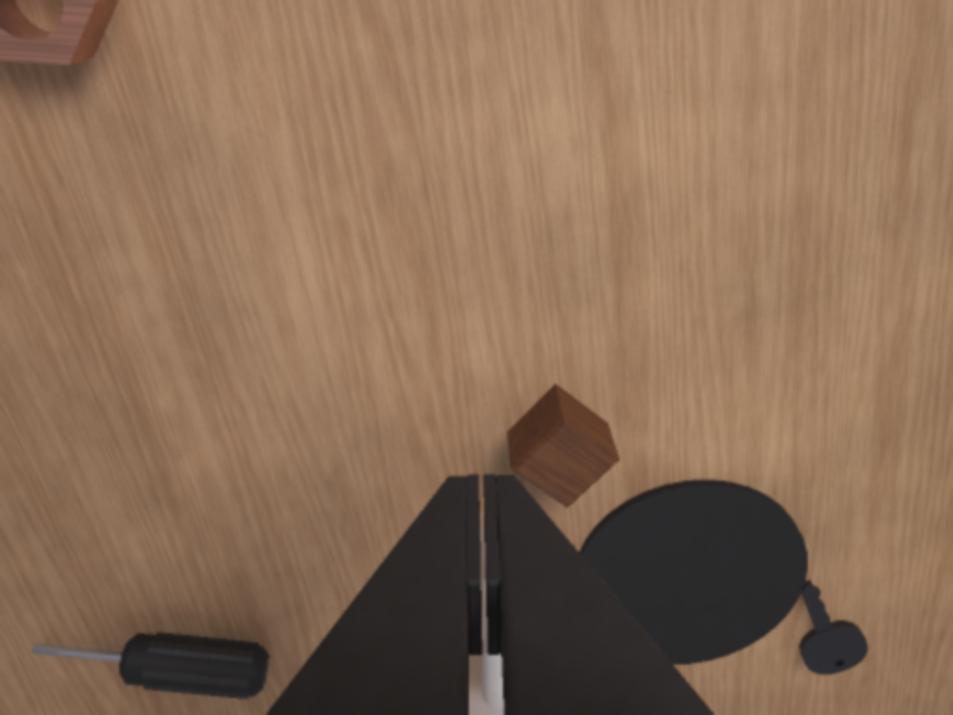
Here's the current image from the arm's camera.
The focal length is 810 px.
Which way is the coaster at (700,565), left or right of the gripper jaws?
right
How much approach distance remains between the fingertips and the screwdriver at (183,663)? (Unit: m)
0.118 meters
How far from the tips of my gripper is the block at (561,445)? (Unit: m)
0.133 meters
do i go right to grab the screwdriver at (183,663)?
no
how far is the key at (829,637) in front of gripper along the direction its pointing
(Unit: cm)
13.6 centimeters
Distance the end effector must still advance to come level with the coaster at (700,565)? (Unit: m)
0.135 meters
